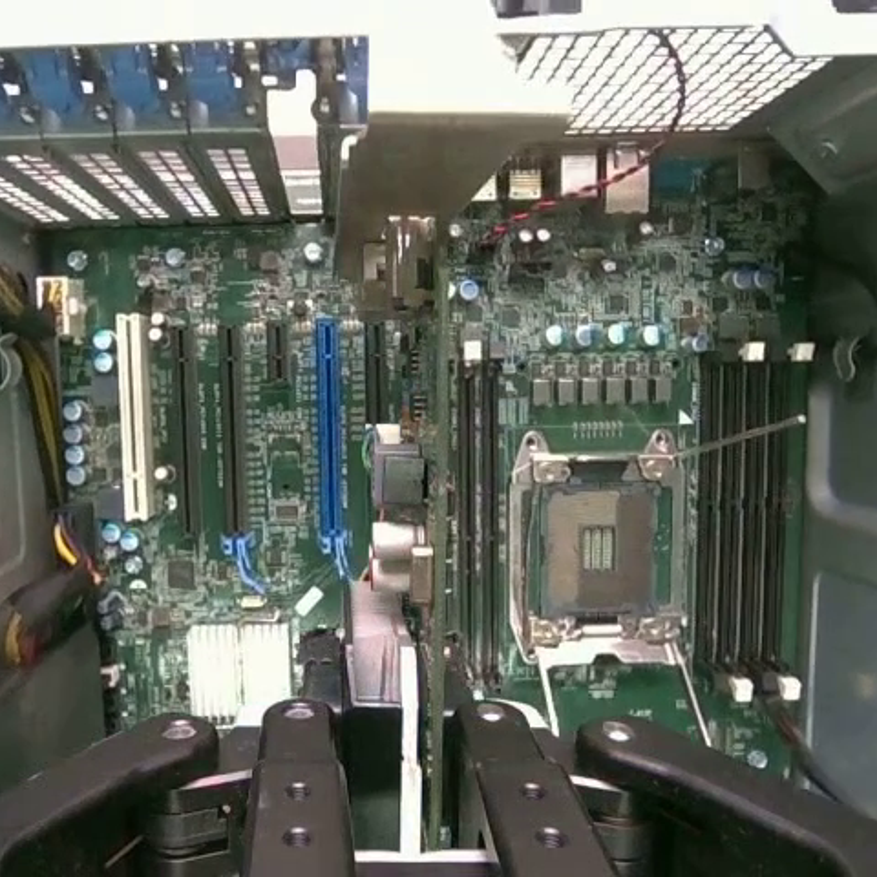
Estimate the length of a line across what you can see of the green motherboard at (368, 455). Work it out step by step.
True size ≈ 31.5 cm
Edge pixels: (68, 447), (800, 467)
Size in pixels = √((800 − 68)² + (467 − 447)²) = 732 px
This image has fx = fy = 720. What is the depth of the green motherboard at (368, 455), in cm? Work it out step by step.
Depth = focal length × true size ÷ size in pixels = 720 × 31.5 ÷ 732 = 31.0 cm
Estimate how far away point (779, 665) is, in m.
0.309
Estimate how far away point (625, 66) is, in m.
0.206
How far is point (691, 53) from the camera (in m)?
0.199
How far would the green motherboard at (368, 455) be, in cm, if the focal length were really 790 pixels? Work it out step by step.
Depth = focal length × true size ÷ size in pixels = 790 × 31.5 ÷ 732 = 34.0 cm
